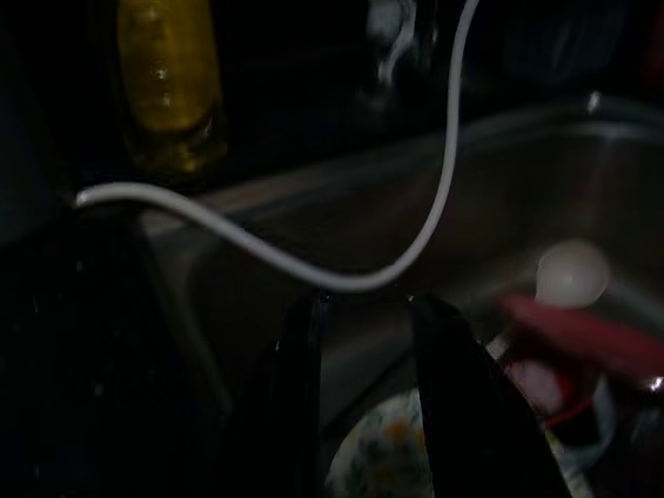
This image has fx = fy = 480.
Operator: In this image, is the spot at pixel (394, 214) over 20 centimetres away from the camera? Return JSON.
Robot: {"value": true}
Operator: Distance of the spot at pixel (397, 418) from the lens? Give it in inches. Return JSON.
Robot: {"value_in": 15.0}
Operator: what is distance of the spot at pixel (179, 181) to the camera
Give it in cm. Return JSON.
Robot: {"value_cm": 36.1}
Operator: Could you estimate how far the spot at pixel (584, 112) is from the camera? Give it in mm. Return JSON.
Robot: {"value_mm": 519}
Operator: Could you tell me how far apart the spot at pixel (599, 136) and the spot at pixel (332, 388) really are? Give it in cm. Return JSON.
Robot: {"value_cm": 38.3}
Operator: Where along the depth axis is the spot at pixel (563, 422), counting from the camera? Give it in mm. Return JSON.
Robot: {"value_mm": 354}
